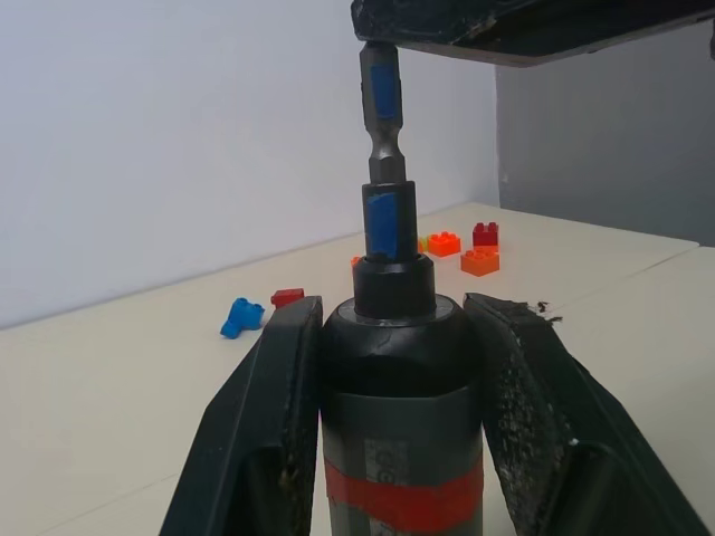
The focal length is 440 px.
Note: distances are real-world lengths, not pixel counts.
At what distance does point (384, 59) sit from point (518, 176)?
2.877ft

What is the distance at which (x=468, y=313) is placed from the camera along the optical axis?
0.304ft

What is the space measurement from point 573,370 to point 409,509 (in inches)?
1.61

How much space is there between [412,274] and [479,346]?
2.0cm

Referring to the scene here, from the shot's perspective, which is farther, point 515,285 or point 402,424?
point 515,285

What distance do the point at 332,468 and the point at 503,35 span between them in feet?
0.28

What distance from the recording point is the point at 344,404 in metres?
0.08

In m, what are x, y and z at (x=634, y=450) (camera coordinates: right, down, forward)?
(0.039, 0.026, 0.061)

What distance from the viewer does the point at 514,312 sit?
8.2 centimetres

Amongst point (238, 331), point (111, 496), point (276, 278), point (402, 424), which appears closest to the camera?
point (402, 424)

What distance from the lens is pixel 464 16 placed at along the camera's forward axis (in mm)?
70

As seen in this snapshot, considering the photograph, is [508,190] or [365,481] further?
[508,190]

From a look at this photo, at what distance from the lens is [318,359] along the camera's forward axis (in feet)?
0.28

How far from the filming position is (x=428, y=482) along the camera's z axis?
81mm

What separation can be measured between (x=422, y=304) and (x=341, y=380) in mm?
21

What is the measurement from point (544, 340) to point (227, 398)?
5.1cm

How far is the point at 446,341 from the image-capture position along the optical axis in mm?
81

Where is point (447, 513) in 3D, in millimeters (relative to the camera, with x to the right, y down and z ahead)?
(17, 46, 83)

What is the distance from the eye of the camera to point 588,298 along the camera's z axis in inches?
16.97

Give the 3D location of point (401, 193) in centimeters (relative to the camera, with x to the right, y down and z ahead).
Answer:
(0.8, -1.4, 8.4)

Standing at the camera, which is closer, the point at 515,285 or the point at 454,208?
the point at 515,285

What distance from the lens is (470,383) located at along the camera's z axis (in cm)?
8.2

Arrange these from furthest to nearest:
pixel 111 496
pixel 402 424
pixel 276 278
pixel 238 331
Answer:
pixel 276 278 > pixel 238 331 > pixel 111 496 > pixel 402 424
